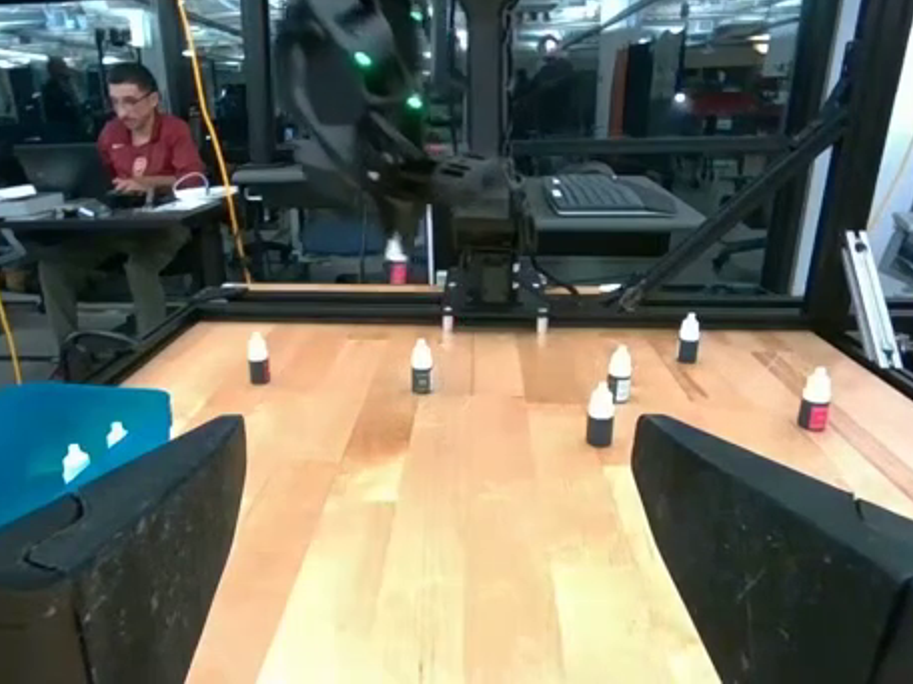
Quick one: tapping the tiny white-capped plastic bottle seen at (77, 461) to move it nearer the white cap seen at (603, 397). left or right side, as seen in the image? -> Left.
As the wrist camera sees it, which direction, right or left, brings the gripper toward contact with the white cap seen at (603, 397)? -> Right.
